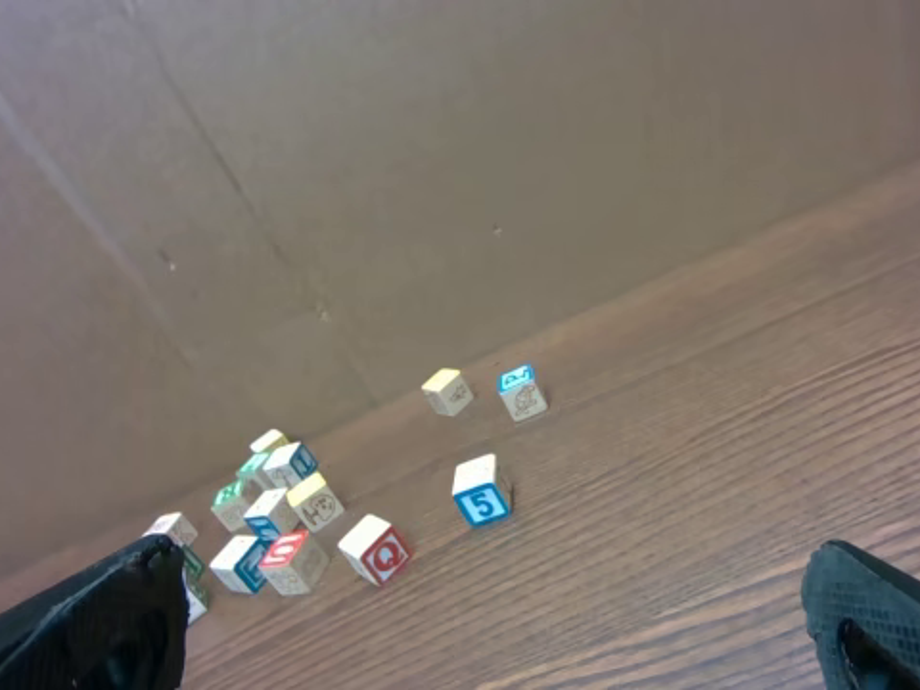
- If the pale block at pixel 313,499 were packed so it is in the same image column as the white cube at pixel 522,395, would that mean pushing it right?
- yes
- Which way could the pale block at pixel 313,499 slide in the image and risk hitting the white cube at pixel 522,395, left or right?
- right
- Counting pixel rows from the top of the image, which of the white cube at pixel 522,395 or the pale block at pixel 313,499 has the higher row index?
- the pale block
